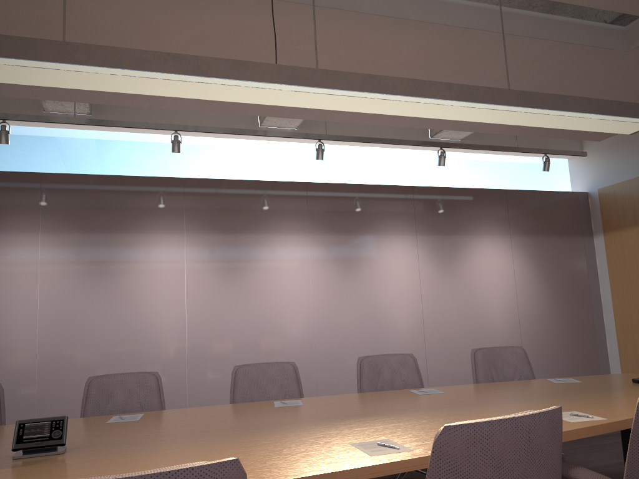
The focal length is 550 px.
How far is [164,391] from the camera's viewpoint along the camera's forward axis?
20.5 ft

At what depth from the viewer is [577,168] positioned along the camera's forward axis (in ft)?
29.3

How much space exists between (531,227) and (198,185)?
4915 mm

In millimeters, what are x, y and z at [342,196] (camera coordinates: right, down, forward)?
(302, -567, 7339)

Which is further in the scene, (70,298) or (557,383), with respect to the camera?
(70,298)

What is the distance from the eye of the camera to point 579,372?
320 inches

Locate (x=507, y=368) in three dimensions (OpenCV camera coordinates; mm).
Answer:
(1516, 1039, 4460)

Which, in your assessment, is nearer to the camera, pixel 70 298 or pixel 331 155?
pixel 70 298

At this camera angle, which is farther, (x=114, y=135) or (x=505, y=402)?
(x=114, y=135)

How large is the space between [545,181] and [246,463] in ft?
26.8

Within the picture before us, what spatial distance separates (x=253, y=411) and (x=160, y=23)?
7.86ft

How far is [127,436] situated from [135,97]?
287 cm

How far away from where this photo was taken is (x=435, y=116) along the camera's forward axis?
10.8ft

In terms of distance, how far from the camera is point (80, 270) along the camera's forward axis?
6157 millimetres

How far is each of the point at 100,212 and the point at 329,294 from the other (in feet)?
9.58

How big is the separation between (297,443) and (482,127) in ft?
14.1

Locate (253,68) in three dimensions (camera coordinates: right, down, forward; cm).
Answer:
(-33, -85, 277)

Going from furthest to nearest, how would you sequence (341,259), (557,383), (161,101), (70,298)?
(341,259), (70,298), (161,101), (557,383)

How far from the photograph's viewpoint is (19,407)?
5.76m

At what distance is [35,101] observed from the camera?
6286mm

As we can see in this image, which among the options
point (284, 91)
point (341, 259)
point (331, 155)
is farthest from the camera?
point (331, 155)

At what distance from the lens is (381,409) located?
9.71 ft

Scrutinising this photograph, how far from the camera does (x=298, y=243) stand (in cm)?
704
